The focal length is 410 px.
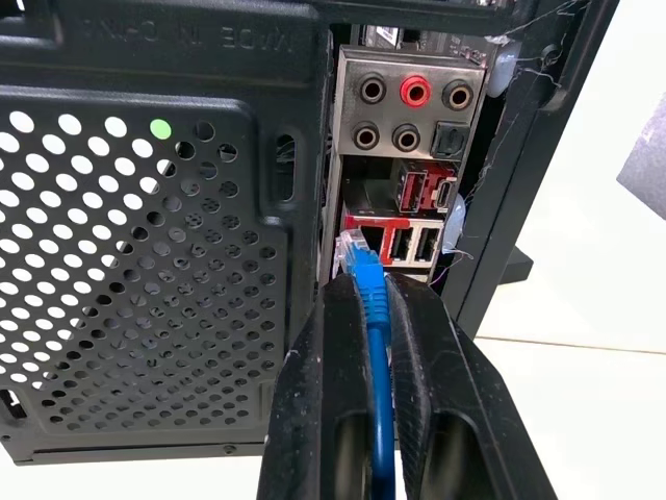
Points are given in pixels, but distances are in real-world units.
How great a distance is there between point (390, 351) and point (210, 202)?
71 millimetres

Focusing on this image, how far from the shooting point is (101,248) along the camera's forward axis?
4.94 inches

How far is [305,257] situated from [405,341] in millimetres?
72

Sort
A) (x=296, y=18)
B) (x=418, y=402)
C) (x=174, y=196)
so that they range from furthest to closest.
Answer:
(x=174, y=196)
(x=296, y=18)
(x=418, y=402)

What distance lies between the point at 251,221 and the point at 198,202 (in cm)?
1.6

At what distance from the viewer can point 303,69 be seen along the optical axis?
10.3 cm

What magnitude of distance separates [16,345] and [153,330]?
0.049 metres

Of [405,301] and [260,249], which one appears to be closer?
[405,301]

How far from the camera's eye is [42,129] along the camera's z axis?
0.104 metres

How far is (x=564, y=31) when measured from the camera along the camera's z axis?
4.06 inches

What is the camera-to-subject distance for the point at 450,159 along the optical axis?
121 millimetres

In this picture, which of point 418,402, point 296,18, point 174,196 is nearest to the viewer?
point 418,402

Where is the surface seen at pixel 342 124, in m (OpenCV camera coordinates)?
(0.004, -0.035, 0.114)

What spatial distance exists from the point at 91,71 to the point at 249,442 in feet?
0.555

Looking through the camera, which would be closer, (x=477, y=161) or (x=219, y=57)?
(x=219, y=57)

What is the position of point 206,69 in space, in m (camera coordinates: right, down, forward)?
(-0.030, -0.044, 0.100)

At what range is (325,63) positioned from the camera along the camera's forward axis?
0.103m

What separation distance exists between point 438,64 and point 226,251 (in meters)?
0.082

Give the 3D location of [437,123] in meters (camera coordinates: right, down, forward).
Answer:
(0.031, -0.036, 0.117)

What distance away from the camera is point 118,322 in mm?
143

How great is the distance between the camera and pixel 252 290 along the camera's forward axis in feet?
0.465

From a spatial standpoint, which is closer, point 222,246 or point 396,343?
point 396,343

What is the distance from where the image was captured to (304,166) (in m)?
0.119
